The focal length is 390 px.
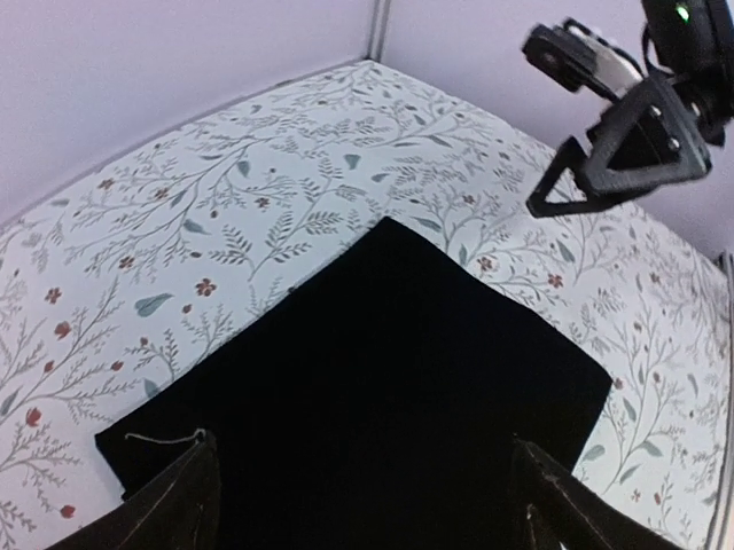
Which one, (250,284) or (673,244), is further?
(673,244)

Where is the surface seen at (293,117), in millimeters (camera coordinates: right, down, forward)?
(-90, -194, 467)

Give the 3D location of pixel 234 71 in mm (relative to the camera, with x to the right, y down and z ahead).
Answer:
(-177, -273, 471)

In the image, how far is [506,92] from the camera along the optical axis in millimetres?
562

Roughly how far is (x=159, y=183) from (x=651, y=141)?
1.373 feet

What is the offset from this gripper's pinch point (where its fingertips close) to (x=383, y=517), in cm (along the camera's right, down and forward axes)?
(1.2, 9.4, 10.6)

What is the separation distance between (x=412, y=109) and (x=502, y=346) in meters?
0.37

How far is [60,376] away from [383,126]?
1.460 ft

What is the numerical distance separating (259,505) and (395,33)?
2.408 ft

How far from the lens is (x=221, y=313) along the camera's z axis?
0.28 m

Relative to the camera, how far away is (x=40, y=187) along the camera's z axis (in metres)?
0.33

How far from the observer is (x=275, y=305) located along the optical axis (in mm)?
283

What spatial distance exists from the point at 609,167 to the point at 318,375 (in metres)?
0.22

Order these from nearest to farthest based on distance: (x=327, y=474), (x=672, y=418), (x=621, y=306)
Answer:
(x=327, y=474) → (x=672, y=418) → (x=621, y=306)

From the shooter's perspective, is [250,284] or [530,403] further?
[250,284]

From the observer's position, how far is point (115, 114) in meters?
0.36

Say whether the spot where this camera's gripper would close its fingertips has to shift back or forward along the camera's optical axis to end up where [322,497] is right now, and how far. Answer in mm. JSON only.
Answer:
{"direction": "forward", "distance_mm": 109}

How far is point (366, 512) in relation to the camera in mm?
201

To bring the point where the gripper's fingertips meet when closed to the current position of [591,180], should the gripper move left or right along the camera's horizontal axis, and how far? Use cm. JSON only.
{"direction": "right", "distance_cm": 12.1}

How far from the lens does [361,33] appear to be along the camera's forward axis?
2.066 ft

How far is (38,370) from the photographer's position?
21.8cm

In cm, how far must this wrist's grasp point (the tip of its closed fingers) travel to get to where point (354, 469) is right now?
14.1

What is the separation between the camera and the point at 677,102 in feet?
0.51

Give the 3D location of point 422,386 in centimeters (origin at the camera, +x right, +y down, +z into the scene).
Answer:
(4.1, 8.0, 25.9)

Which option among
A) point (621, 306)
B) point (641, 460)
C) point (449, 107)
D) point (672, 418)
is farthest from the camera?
point (449, 107)

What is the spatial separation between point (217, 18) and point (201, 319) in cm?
37.6

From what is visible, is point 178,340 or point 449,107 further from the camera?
point 449,107
